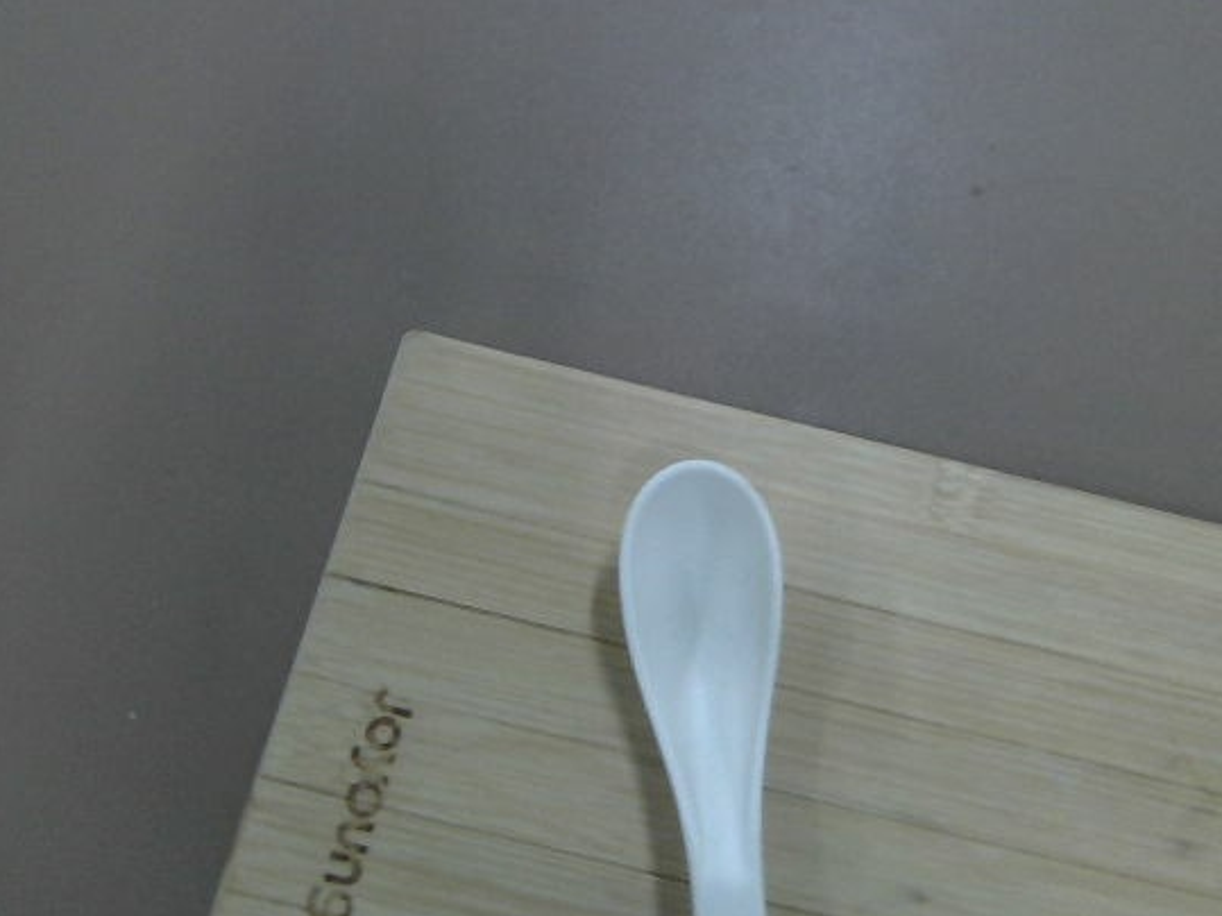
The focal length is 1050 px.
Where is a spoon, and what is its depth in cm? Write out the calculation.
Pixel: (699, 538)
Edge pixels: (640, 689), (771, 689)
Size in pixels = 771 - 640 = 131 px
Physical size ~ 2.9 cm
Distance from the camera = focal length * physical size / size in pixels = 1050 * 2.9 / 131 = 23.2 cm
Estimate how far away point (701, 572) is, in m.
0.23
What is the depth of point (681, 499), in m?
0.23
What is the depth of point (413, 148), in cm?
29.8
